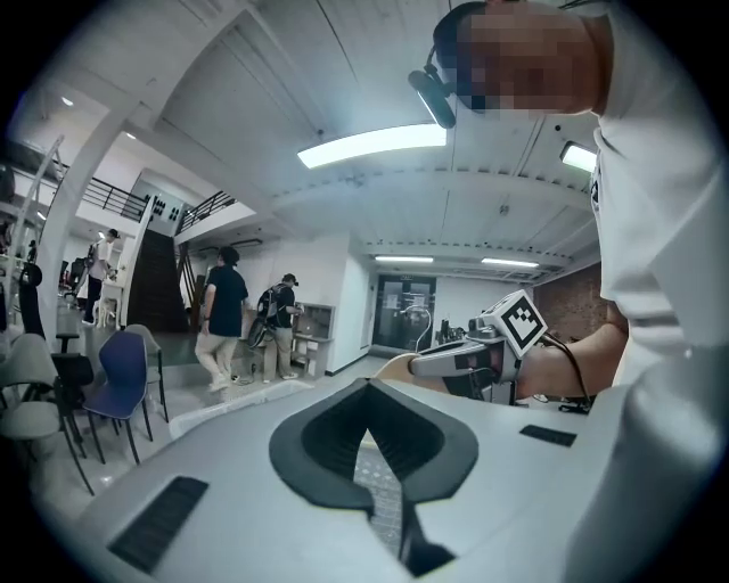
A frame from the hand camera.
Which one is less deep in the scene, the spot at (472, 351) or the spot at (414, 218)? Should be the spot at (472, 351).
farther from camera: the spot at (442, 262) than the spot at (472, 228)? yes
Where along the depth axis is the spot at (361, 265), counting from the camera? 4.02 metres from the camera.
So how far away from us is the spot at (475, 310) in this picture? The camera is 4.28 metres from the spot at (475, 310).
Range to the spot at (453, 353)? 0.19 metres from the camera.
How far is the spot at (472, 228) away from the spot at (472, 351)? They're about 3.25 metres apart.
